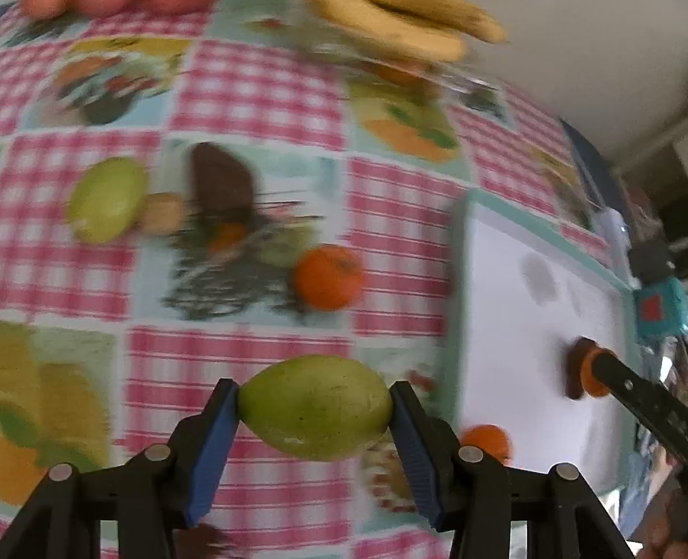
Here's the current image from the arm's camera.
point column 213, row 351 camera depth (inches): 6.6
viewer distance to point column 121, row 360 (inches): 5.8
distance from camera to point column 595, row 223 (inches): 14.7
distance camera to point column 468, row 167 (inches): 11.1
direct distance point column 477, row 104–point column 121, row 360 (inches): 16.7
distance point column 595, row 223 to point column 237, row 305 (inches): 18.0
